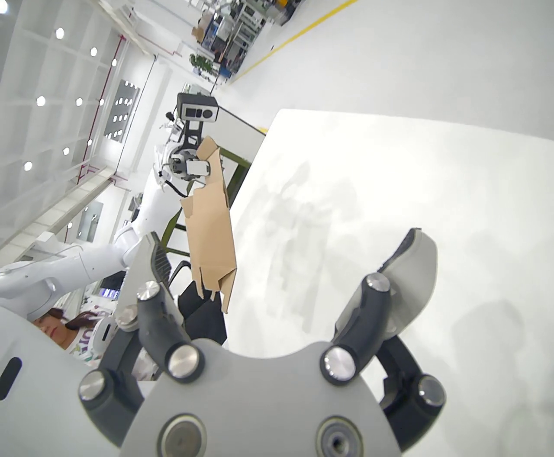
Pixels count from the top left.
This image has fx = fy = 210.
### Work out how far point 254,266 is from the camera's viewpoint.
52.8 cm

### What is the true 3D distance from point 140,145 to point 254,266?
681.9 cm

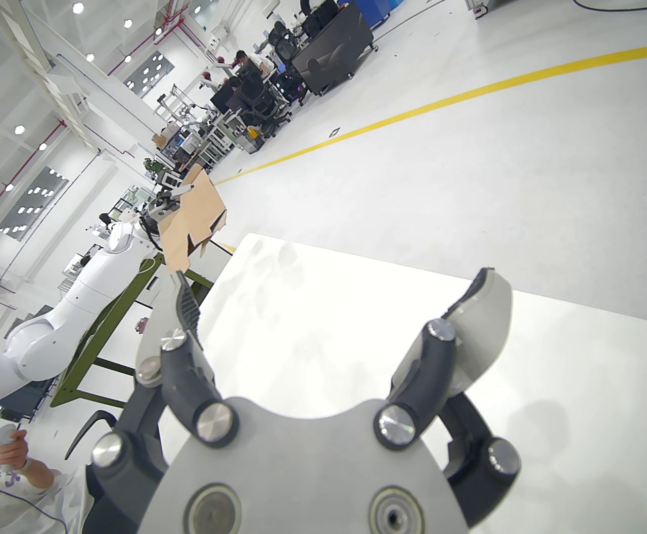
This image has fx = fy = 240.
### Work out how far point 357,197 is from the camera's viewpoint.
168.2 cm

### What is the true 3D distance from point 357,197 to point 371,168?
27.4 cm

